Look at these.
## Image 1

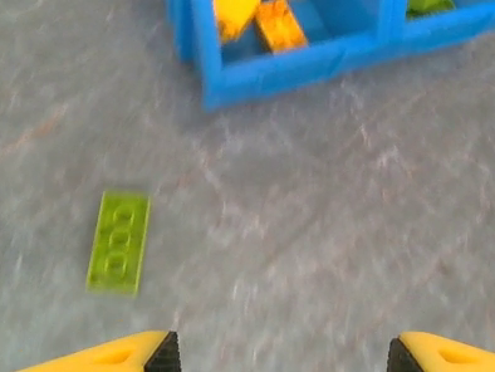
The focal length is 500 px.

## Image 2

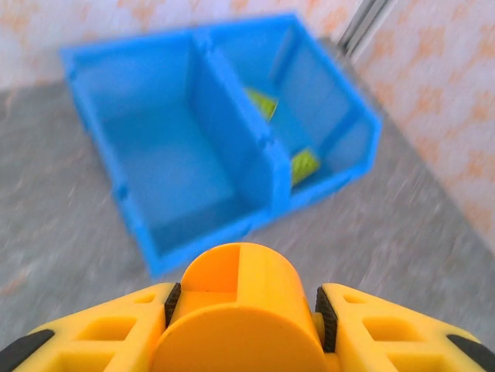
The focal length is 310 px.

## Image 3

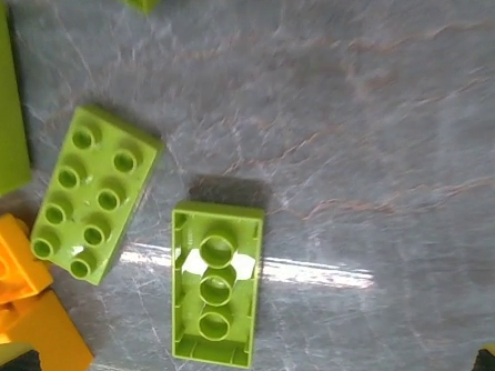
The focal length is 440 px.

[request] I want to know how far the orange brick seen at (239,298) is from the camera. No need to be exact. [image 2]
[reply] 6 cm
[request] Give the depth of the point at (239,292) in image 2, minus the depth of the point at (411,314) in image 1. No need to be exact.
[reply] -30 cm
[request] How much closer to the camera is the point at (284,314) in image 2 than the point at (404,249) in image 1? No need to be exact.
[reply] 32 cm
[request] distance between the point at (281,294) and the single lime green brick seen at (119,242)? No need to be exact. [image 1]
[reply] 12 cm
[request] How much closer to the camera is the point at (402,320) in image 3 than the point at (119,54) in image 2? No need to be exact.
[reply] 17 cm
